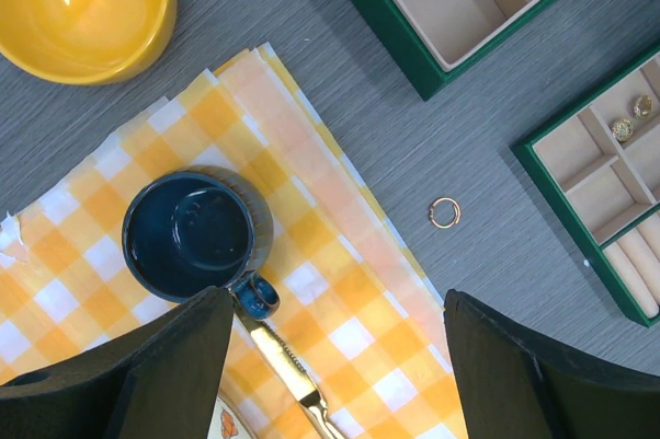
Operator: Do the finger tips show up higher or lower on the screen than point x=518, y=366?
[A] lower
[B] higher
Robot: [B]
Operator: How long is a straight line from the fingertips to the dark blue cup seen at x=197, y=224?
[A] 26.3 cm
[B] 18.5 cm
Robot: [B]
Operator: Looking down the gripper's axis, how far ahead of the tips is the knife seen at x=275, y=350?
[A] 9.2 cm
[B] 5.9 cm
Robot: [B]
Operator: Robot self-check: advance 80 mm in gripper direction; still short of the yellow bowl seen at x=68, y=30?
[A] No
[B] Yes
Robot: [B]
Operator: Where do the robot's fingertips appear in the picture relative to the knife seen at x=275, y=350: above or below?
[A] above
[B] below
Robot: [A]
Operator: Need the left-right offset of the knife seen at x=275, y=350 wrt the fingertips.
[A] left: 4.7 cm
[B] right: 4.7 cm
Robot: [A]
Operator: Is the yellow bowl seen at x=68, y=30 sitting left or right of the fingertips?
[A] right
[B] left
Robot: [B]
